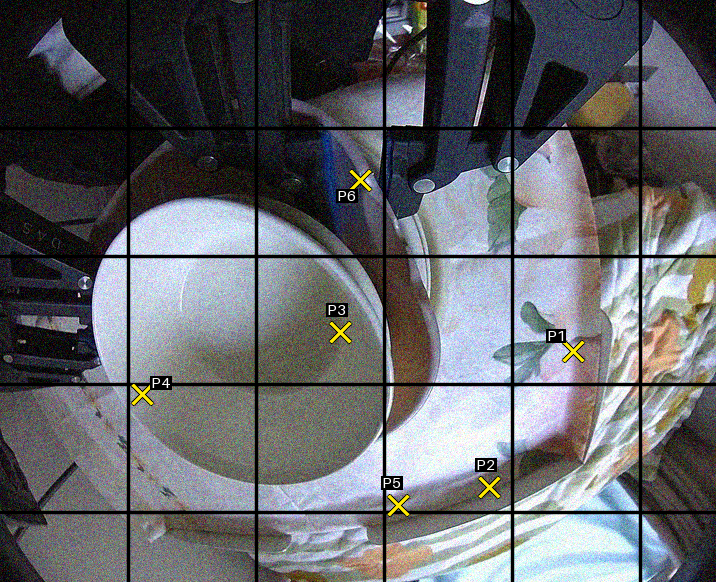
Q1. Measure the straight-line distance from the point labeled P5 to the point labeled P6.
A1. The Euclidean distance from the point labeled P5 to the point labeled P6 measures 28.1 cm.

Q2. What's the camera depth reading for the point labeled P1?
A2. From the viewpoint of this photo, the point labeled P1 is 17.7 cm away.

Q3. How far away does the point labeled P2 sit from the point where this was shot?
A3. Along the camera's viewing axis, the point labeled P2 is 21.5 cm out.

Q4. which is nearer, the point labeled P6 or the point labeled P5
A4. Between the point labeled P6 and the point labeled P5, the one more in the foreground is the point labeled P6.

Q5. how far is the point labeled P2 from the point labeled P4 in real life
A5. The distance from the point labeled P4 to the point labeled P2 is 30.3 cm.

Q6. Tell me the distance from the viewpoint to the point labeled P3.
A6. The estimated depth of the point labeled P3 from the camera is 11.4 cm.

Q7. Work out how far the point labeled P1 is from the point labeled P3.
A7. The direct distance between the point labeled P1 and the point labeled P3 works out to 20.1 cm.

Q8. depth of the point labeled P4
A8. The image puts the point labeled P4 at a depth of 8.6 cm.

